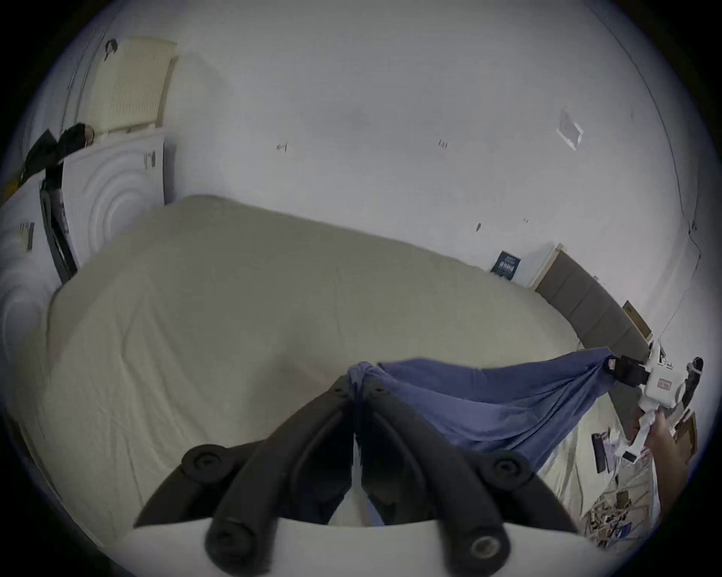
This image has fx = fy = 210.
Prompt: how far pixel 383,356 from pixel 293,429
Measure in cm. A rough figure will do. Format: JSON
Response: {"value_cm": 35}

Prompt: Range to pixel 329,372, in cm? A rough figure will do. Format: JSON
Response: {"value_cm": 34}

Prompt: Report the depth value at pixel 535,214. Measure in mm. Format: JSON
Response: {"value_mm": 856}

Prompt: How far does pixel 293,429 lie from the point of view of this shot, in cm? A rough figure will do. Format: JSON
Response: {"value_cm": 6}

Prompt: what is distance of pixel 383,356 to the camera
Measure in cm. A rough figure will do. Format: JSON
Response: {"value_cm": 40}

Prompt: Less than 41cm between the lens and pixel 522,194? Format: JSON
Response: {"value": false}

